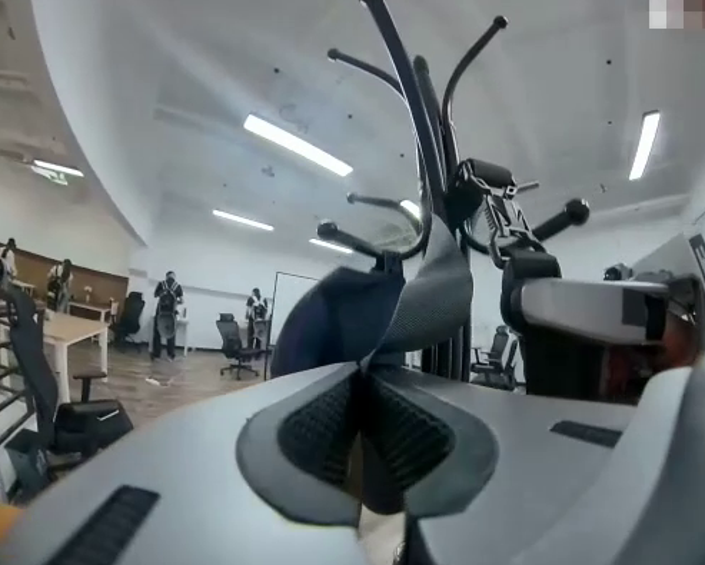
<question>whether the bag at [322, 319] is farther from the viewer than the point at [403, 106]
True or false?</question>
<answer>false</answer>
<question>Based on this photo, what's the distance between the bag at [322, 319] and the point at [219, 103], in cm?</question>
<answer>about 310.2 cm</answer>
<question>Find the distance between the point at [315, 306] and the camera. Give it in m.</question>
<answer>about 0.196 m</answer>
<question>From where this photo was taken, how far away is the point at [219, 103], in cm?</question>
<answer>about 181.6 cm</answer>
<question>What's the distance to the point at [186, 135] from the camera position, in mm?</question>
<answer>about 2159 mm</answer>
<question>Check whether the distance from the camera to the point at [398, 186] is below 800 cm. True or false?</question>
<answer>true</answer>
